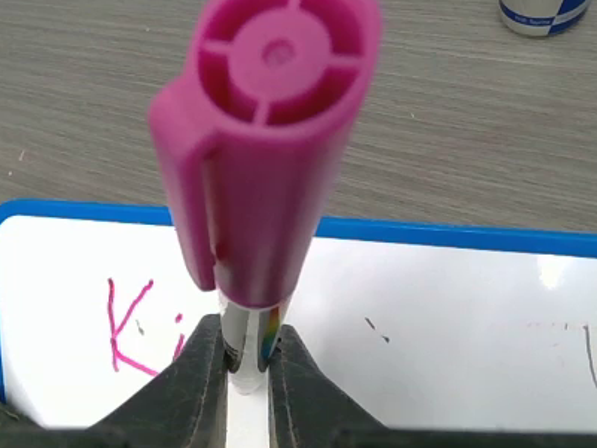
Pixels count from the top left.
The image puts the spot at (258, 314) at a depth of 3.3 inches.
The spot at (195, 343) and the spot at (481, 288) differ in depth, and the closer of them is the spot at (195, 343).
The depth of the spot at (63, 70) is 18.9 inches.
